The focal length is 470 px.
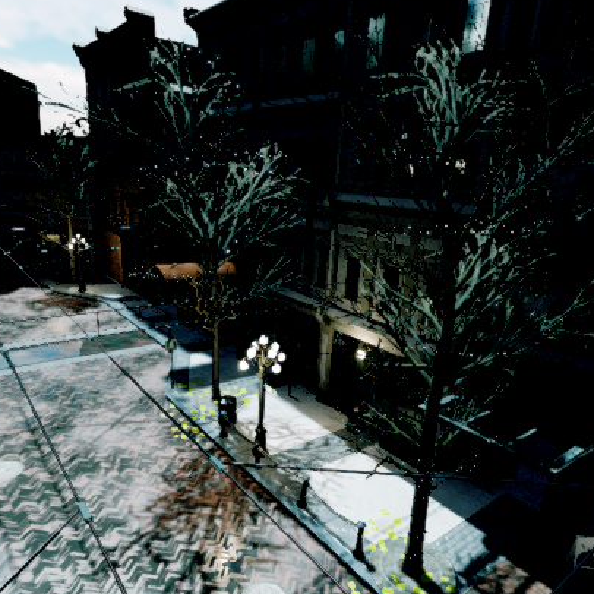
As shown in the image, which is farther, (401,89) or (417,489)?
(417,489)

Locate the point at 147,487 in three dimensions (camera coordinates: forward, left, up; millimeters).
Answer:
(12063, 3946, -5060)

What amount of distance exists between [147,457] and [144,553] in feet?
12.4

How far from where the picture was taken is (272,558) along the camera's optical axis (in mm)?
9925

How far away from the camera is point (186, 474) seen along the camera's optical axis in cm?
1270

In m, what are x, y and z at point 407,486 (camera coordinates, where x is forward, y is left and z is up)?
(12.42, -3.02, -5.22)

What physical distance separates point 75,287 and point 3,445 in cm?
1979

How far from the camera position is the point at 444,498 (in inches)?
473

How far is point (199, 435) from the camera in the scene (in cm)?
1472

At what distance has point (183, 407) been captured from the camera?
1615 cm

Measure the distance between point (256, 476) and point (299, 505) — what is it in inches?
66.6

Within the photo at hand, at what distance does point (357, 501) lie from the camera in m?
11.7

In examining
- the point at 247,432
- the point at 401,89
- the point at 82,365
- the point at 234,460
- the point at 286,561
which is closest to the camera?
the point at 401,89

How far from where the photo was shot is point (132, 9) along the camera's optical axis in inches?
969

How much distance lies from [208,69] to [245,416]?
50.8 ft

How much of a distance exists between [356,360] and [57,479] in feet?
30.8

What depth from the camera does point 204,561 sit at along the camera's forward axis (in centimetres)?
977

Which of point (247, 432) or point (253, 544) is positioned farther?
point (247, 432)

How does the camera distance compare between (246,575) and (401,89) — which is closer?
(401,89)

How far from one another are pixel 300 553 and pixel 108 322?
61.7 ft

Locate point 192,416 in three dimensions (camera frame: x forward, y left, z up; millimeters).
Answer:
(15590, 3523, -4068)

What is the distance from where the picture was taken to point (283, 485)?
12229mm

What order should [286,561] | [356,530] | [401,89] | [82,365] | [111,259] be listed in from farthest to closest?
[111,259], [82,365], [356,530], [286,561], [401,89]
